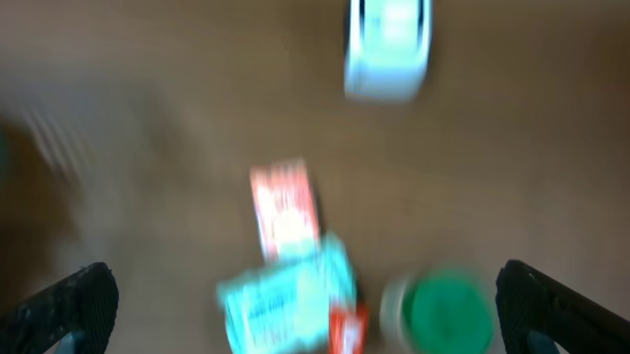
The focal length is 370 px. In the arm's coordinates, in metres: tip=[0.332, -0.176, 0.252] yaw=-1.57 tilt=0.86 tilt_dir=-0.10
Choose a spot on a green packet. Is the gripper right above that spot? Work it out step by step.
Green packet: at (276, 300)
Spot straight below the gripper: (276, 298)
Offset right in the picture ≈ 0.000 m
Offset up in the picture ≈ -0.001 m
Picture right, in the arm's axes = (cos(yaw), sin(yaw)) = (cos(-1.57), sin(-1.57)) = (0.001, -1.000)
Picture up, in the arm's axes = (-sin(yaw), cos(yaw)) = (1.000, 0.001)
Move = offset right * picture right + offset up * picture up = 0.000 * (0.001, -1.000) + (-0.001) * (1.000, 0.001) = (-0.001, 0.000) m
Target = tip + move = (0.332, -0.176) + (-0.001, 0.000) = (0.331, -0.176) m
Distance to move = sqrt((-0.001)^2 + 0.000^2) = 0.001 m
Lined up (within 0.02 m)? 0.001 < 0.02, so yes
